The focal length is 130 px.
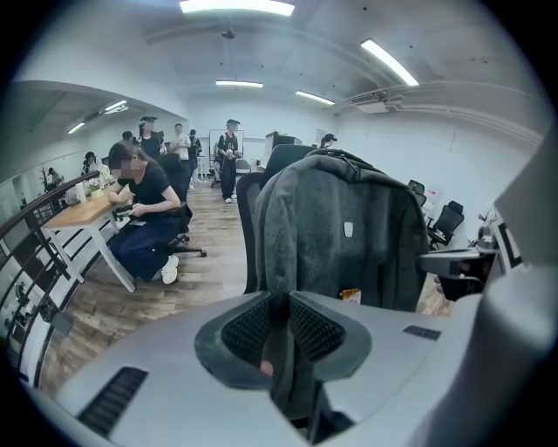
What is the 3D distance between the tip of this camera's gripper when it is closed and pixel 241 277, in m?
1.223

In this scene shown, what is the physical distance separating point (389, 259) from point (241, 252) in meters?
1.464

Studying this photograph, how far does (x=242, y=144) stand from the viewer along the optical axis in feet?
14.344

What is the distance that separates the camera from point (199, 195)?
2.883 m

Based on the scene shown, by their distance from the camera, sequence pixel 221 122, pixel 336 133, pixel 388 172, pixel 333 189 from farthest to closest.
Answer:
pixel 336 133
pixel 221 122
pixel 388 172
pixel 333 189

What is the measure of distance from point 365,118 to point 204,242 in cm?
568.9

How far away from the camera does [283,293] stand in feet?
0.339

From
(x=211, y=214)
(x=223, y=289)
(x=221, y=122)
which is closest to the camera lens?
(x=223, y=289)

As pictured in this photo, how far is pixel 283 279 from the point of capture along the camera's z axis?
4.15 inches

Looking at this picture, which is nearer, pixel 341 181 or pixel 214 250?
pixel 341 181

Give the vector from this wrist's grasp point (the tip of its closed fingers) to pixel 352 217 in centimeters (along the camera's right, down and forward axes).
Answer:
(9.5, -6.3, 6.0)

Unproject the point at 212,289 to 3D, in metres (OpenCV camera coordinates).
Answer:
(-0.590, 0.576, 1.025)

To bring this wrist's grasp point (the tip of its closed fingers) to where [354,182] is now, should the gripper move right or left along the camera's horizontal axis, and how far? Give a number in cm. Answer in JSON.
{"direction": "right", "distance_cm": 9.9}

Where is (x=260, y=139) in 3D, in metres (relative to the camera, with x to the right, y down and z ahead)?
(-0.701, -3.181, 4.391)

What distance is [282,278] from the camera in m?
0.106

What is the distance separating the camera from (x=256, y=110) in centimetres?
388.5

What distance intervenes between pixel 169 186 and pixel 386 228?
1.138m

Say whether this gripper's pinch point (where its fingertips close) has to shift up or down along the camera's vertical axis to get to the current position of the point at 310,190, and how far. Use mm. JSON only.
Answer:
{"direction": "up", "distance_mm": 93}

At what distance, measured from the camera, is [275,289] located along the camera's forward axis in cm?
10.4

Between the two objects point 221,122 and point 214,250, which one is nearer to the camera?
point 214,250

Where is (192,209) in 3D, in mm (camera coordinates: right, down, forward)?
(-1669, -296, 2261)

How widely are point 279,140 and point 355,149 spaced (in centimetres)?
415.9

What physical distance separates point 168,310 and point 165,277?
27.7 centimetres

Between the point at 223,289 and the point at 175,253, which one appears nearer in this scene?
the point at 223,289

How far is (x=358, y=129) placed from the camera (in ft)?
11.895

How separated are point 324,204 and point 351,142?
5.560 meters

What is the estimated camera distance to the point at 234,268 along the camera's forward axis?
126.7cm
